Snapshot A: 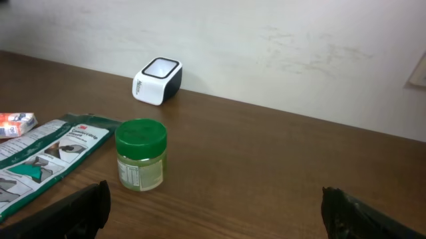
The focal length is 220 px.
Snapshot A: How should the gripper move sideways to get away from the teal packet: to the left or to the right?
right
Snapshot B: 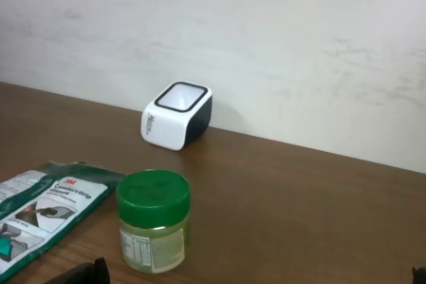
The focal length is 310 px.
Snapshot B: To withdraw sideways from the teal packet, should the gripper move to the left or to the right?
right
